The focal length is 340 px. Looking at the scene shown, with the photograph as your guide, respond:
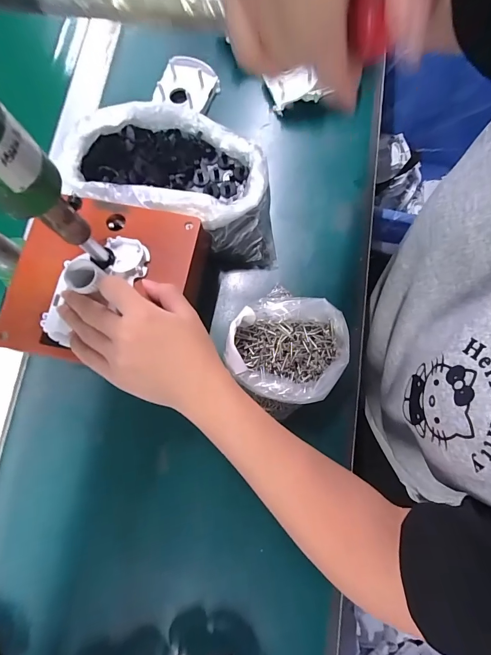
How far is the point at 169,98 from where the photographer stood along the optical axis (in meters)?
0.445

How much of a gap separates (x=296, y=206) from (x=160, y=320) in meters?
0.226

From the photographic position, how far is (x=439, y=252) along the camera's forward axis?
25.5cm

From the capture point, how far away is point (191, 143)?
428 millimetres

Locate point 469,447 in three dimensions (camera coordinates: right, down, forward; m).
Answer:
(0.148, 0.079, 0.200)

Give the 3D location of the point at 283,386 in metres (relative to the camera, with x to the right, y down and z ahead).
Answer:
(0.037, 0.055, 0.299)

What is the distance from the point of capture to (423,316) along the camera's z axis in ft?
0.939

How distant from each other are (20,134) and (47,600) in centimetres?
36.8

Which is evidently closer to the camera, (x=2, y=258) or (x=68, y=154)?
(x=2, y=258)

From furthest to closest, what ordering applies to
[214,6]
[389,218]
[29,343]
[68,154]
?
[389,218]
[68,154]
[29,343]
[214,6]

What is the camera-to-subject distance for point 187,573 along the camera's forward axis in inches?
12.41

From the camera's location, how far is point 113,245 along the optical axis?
32.9 centimetres

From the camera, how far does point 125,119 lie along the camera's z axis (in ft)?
1.316

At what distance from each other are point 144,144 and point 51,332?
0.810 feet

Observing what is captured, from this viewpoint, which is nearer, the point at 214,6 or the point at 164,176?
the point at 214,6

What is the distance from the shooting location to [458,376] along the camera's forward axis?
0.215 meters

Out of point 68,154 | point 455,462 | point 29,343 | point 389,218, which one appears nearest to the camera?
point 455,462

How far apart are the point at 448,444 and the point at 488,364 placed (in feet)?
0.202

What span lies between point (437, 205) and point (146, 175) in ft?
1.011

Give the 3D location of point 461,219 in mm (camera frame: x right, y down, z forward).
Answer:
(160, -78, 236)

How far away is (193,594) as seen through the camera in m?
0.311

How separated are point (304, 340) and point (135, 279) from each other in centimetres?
16.3

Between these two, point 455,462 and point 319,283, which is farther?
point 319,283
